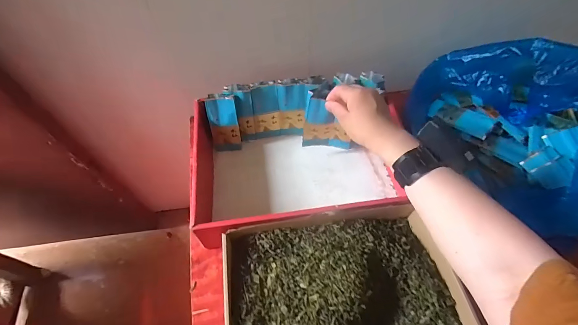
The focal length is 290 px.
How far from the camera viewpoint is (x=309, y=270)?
426 mm

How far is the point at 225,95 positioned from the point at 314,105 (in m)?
0.18

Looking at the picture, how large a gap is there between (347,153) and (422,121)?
0.541 ft

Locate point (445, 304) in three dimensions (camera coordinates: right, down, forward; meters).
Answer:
(0.225, 0.204, 0.423)

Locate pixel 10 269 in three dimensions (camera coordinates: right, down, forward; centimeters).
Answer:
(-91.3, 34.9, 96.2)

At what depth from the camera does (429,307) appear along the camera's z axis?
41.7 centimetres

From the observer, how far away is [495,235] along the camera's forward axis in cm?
31.2

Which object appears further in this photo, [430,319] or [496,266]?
[430,319]

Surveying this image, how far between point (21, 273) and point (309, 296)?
113.0cm

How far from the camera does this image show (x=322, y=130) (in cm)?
56.4

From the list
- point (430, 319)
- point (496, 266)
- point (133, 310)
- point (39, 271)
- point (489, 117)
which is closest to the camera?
point (496, 266)

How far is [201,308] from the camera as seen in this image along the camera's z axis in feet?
1.54

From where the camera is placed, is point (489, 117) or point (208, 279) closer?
point (208, 279)

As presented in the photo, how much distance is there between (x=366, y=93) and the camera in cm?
42.8

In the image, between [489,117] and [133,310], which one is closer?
[489,117]

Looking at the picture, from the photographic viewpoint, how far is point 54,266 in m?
1.16

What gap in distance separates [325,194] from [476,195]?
28.3cm

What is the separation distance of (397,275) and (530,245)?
19.1 centimetres

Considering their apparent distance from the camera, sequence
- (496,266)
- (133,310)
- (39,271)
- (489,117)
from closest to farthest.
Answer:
(496,266), (489,117), (39,271), (133,310)

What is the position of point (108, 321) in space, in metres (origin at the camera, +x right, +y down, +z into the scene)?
(-0.683, 0.604, 1.115)

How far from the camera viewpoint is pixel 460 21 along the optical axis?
87.4 cm

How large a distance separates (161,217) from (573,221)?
1.23m

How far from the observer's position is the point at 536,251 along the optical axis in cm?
28.7
